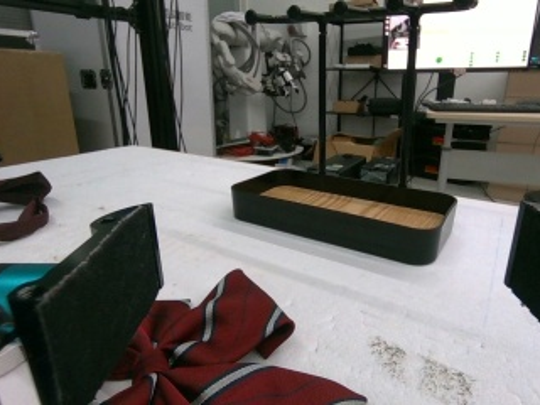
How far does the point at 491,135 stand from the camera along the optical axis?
218.4cm

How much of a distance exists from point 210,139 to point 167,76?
47.38 inches

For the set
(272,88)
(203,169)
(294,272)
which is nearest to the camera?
(294,272)

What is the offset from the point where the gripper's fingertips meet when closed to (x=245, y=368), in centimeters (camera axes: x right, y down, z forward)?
(-2.7, 6.8, 5.3)

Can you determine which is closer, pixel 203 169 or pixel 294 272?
pixel 294 272

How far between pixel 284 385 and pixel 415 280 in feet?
0.44

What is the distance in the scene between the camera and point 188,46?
7.634 feet

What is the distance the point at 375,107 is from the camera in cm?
293.1

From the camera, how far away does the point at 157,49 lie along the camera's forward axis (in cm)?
138.2

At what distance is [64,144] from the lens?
190.8 centimetres

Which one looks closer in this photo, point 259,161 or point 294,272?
point 294,272

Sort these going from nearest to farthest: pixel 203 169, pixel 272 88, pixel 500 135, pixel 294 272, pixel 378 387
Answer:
pixel 378 387
pixel 294 272
pixel 203 169
pixel 500 135
pixel 272 88

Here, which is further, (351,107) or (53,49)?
(351,107)

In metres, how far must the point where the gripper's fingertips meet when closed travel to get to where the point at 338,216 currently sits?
0.19

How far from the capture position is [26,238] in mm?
330

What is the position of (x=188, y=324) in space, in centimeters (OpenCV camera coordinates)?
(-4.2, 6.3, 19.3)

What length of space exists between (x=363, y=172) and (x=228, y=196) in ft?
4.74

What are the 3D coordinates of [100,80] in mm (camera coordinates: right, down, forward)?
(-940, -683, 2100)

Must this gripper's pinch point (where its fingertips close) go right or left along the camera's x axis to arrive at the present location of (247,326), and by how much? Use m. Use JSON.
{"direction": "left", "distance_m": 0.027}

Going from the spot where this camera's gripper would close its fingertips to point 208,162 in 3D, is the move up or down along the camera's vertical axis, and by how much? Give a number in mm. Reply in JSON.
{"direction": "up", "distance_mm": 70}

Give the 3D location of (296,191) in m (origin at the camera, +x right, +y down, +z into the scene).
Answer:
(0.030, -0.012, 0.409)

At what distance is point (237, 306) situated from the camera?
19.7 cm

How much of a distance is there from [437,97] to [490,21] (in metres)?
0.38

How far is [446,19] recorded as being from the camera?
149.8 cm

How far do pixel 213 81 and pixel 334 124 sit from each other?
1137 millimetres

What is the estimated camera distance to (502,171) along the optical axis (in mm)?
1673

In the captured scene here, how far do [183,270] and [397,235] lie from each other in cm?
16.0
